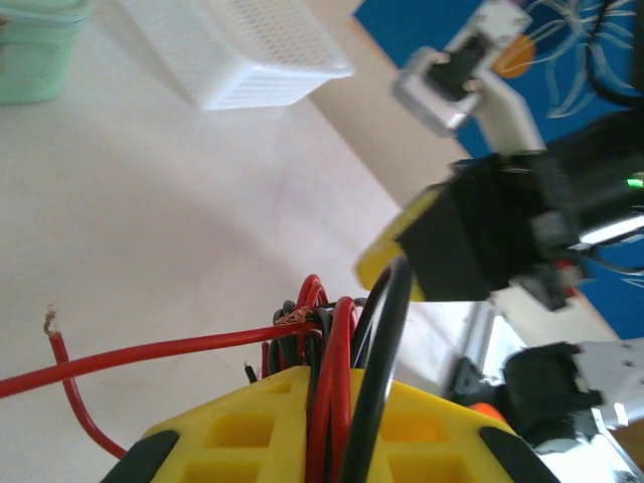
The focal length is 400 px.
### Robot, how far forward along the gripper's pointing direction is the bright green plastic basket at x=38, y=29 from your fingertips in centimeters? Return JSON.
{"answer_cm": 23.4}

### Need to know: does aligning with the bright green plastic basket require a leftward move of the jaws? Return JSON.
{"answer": true}

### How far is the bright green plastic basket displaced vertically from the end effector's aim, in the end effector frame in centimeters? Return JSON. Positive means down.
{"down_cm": -8.6}

